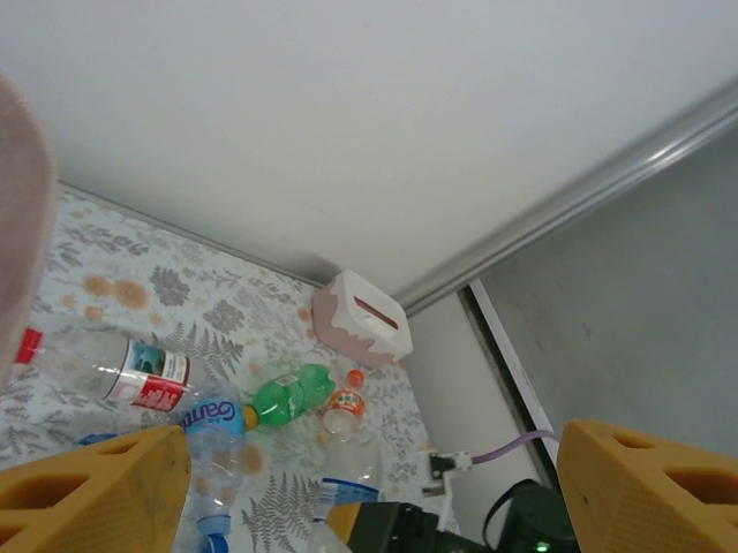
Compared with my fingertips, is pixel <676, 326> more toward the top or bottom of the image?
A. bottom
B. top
B. top
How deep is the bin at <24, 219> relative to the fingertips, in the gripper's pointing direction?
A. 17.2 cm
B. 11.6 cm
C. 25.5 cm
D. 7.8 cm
B. 11.6 cm
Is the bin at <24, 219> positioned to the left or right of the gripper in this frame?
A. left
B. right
A. left
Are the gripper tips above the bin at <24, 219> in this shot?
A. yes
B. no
B. no
